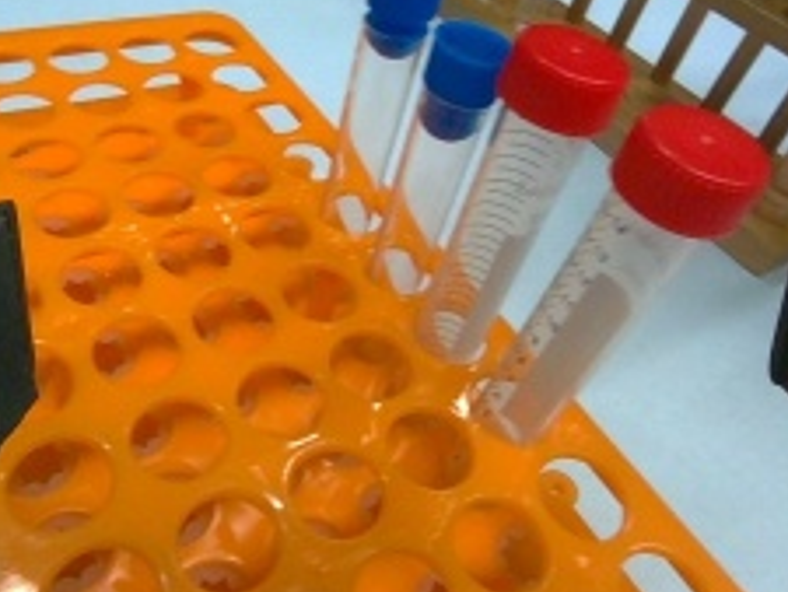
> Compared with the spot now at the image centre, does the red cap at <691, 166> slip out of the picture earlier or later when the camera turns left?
Earlier
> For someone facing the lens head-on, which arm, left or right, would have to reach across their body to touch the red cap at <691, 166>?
Right
